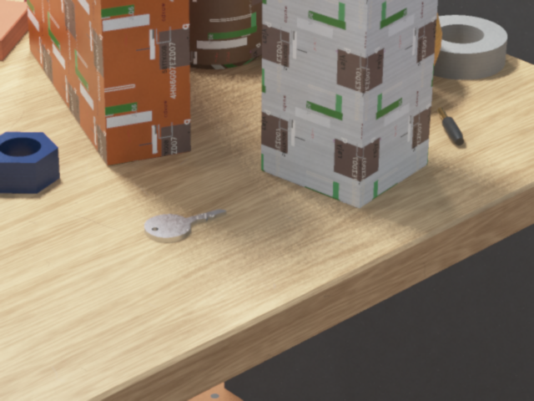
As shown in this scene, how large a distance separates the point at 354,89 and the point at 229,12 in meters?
0.194

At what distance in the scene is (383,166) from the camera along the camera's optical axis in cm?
100.5

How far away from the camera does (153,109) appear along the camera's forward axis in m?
1.035

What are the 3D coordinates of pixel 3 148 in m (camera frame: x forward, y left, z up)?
(1.025, 0.154, 0.030)

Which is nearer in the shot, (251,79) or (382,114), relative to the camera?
(382,114)

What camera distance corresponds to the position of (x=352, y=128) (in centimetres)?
97.9

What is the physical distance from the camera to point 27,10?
3.954 feet

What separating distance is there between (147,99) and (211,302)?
16.7 centimetres

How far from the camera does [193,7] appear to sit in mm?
1134

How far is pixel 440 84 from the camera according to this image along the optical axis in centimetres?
114.3

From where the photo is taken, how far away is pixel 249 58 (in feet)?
3.807

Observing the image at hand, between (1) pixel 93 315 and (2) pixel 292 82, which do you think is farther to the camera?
(2) pixel 292 82

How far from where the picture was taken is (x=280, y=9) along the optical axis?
979 mm

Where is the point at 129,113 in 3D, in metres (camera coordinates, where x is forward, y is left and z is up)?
(1.030, 0.080, 0.051)

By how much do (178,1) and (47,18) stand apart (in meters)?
0.141

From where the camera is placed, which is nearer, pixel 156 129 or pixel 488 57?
pixel 156 129

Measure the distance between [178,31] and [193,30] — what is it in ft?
0.414

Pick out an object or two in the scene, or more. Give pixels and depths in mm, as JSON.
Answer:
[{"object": "nut", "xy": [27, 162], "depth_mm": 1002}]
